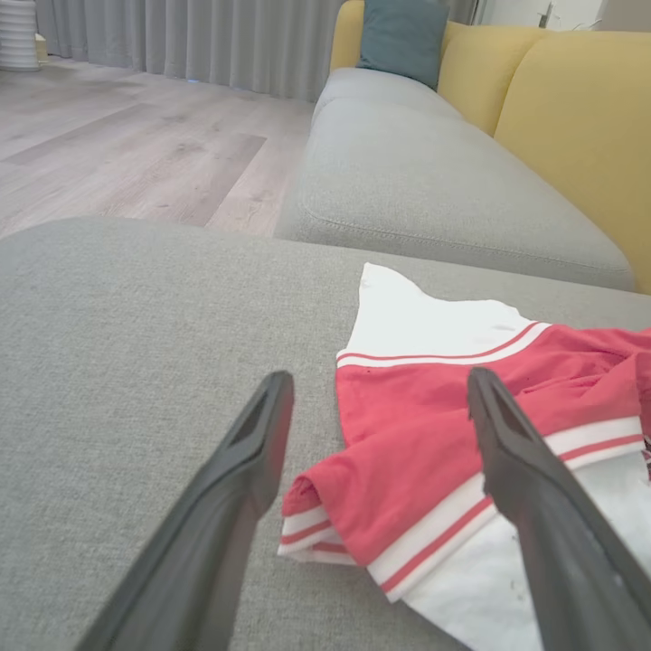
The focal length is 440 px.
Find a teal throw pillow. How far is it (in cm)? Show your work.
Location: (403, 23)
Endpoints: (362, 34), (440, 46)
Size in the image = √((440 - 362)² + (46 - 34)²) = 79 px
Physical size ≈ 43.1 cm
Depth = focal length · physical size / size in the image = 440 · 43.1 / 79 = 240.1 cm
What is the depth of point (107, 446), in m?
0.205
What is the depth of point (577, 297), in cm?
43.7
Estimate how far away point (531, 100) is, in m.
1.252
